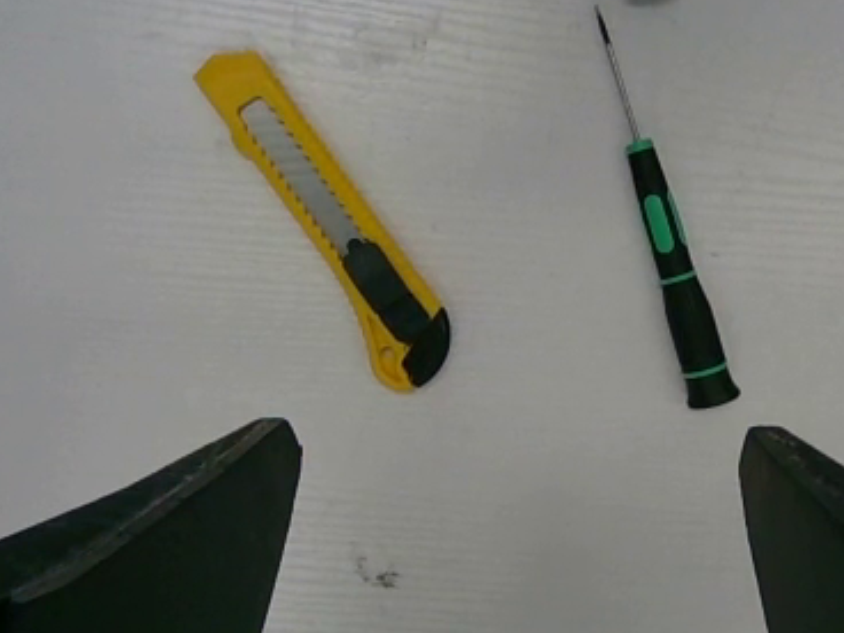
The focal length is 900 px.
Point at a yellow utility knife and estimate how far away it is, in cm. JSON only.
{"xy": [400, 313], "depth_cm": 30.5}
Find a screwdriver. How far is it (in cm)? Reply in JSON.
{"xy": [689, 315], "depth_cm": 31.7}
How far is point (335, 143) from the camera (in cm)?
30.5
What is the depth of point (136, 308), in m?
0.30
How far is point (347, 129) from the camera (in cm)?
30.5
